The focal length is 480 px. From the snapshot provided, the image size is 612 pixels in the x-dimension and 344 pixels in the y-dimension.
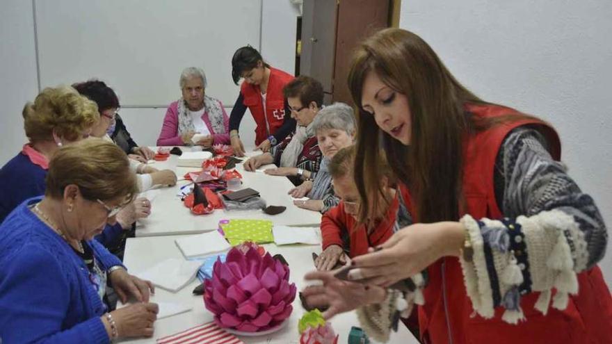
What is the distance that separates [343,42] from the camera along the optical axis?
4461mm

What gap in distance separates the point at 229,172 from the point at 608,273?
2189 millimetres

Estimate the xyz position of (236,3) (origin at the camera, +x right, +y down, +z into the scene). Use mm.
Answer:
(-825, -1994, 5680)

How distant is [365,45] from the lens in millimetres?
1114

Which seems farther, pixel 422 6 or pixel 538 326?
pixel 422 6

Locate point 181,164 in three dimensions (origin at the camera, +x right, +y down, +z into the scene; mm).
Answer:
(-915, -56, 3549)

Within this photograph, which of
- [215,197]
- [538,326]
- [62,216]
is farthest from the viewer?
[215,197]

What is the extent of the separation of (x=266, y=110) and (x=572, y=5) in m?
2.63

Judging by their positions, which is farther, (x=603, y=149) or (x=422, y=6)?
(x=422, y=6)

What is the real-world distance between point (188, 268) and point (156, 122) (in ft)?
14.1

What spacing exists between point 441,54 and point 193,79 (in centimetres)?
232

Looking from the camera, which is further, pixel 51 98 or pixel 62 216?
pixel 51 98

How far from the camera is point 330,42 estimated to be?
4.61 meters

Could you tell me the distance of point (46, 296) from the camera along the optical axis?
4.04ft

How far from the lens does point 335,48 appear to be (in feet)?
14.8

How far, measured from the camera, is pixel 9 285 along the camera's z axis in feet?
3.93

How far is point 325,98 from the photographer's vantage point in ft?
15.6

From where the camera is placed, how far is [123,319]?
4.48ft

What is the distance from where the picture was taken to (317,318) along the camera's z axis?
1393 millimetres

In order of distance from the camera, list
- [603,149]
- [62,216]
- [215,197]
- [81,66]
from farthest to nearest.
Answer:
[81,66], [215,197], [603,149], [62,216]

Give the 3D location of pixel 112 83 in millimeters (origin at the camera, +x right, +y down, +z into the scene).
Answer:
(-2220, -1013, 5520)

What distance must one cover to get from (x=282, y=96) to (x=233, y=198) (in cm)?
158

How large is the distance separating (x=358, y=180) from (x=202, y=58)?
4740mm
